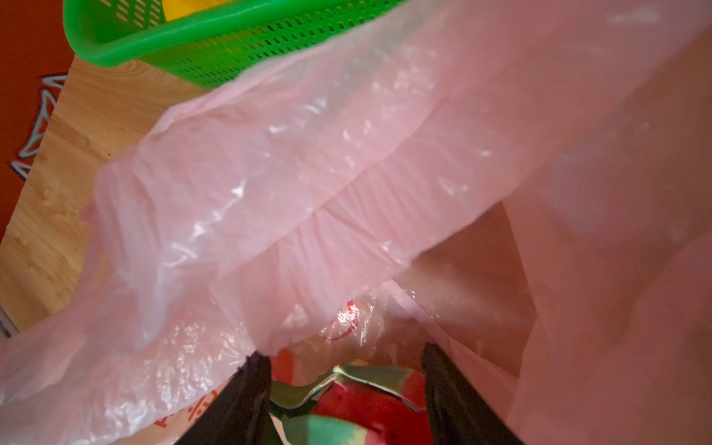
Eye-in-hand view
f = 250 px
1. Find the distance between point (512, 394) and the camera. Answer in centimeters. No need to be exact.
16 cm.
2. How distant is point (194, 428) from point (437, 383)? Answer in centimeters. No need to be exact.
7 cm.
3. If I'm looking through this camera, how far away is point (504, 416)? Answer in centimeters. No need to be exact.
16 cm.
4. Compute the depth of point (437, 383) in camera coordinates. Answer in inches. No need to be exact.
3 in.
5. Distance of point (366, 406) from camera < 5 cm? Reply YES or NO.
NO.
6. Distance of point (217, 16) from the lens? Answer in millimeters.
146 mm.
